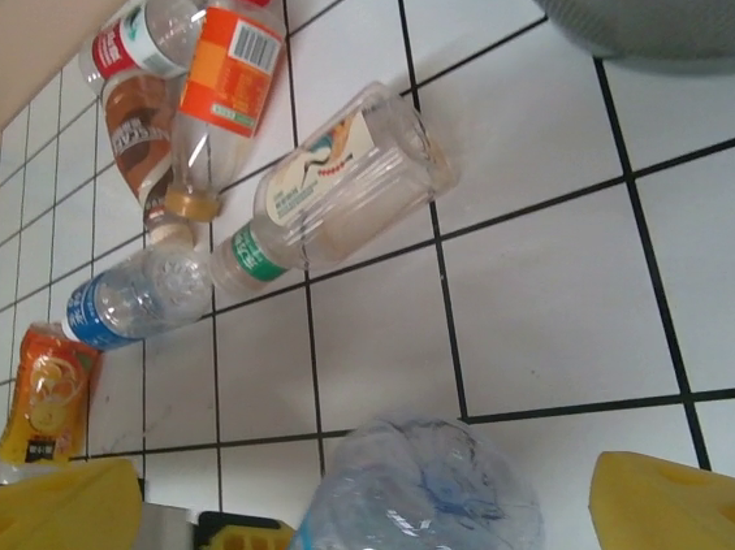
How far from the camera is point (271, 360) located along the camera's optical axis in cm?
35.4

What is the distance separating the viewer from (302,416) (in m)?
0.329

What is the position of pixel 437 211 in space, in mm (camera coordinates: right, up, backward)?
(40, 36, -297)

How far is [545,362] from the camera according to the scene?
24.6 cm

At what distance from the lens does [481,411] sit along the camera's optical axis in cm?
26.0

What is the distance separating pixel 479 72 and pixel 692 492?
0.875 ft

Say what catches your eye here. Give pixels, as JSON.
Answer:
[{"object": "green band", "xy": [255, 255]}]

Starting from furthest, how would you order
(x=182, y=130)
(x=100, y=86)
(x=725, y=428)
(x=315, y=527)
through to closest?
(x=100, y=86), (x=182, y=130), (x=725, y=428), (x=315, y=527)

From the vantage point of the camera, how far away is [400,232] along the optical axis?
309 millimetres

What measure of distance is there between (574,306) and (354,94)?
204 millimetres

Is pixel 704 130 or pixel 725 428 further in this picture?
pixel 704 130

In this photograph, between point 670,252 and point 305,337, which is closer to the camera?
point 670,252

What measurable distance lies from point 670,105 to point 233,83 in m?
0.268

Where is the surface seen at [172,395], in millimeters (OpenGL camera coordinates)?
(-161, -100, -414)

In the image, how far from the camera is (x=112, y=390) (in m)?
0.470

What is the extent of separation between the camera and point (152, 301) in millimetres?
365

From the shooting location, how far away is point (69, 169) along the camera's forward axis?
607 millimetres

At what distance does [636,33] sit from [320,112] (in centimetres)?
21.1
